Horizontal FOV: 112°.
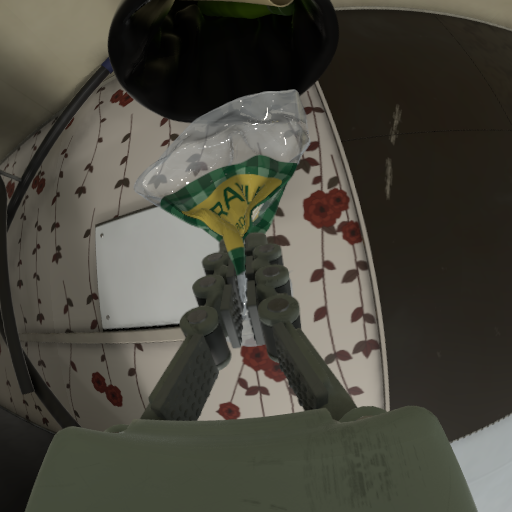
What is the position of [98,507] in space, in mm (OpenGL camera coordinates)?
(-27, -42, -24)

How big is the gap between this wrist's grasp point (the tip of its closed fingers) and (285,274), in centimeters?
4.4

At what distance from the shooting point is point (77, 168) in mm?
376

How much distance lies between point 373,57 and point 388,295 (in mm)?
339

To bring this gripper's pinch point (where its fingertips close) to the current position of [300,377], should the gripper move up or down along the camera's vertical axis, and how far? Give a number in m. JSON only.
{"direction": "down", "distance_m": 0.029}

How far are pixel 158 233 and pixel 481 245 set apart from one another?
15.63 inches

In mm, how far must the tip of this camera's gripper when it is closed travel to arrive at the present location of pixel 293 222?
151

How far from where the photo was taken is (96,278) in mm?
336

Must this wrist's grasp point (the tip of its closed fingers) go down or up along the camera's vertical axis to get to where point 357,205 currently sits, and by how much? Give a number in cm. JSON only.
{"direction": "up", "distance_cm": 5.9}

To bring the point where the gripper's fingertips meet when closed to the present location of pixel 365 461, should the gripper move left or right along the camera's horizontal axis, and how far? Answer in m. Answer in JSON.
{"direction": "right", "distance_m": 0.023}

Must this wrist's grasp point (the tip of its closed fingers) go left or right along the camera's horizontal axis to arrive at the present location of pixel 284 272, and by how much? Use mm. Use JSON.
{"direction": "right", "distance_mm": 18}

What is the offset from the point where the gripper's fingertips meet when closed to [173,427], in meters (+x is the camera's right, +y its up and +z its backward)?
(-0.011, -0.031, 0.105)

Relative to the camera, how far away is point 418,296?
0.242 meters

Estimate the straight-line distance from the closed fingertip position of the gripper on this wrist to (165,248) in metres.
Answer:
0.189

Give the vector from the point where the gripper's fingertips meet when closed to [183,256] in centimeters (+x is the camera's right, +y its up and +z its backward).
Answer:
(-7.9, 0.4, -15.1)

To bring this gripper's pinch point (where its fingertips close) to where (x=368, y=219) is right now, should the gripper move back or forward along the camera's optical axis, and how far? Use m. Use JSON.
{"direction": "forward", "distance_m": 0.114}

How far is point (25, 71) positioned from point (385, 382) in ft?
2.514

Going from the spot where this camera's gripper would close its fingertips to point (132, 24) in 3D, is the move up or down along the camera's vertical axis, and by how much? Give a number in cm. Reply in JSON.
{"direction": "up", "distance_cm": 18.4}

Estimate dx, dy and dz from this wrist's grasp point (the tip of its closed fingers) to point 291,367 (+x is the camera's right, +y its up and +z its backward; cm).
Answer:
(1.6, -2.8, 7.9)

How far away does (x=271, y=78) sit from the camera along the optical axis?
10.43 inches
